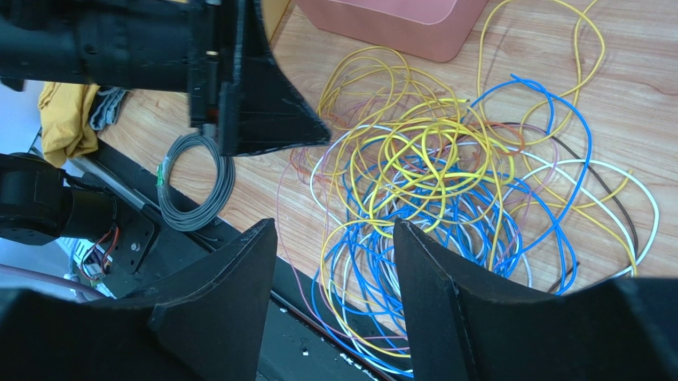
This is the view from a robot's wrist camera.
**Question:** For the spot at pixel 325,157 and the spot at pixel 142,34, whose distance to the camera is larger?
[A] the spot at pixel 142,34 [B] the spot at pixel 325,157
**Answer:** B

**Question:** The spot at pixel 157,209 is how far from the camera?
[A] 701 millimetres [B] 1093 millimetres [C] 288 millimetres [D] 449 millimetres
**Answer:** D

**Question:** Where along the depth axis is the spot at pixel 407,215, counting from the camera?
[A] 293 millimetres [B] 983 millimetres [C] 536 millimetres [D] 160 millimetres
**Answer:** A

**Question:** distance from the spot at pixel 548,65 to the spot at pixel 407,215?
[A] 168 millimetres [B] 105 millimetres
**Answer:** A

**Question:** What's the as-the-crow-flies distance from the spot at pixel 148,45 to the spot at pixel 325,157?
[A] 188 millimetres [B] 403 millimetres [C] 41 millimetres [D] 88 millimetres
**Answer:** A

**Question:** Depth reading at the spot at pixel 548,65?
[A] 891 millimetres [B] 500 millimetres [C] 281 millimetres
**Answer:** C

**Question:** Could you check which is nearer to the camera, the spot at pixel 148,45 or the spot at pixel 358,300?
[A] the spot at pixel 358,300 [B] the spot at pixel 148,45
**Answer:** B

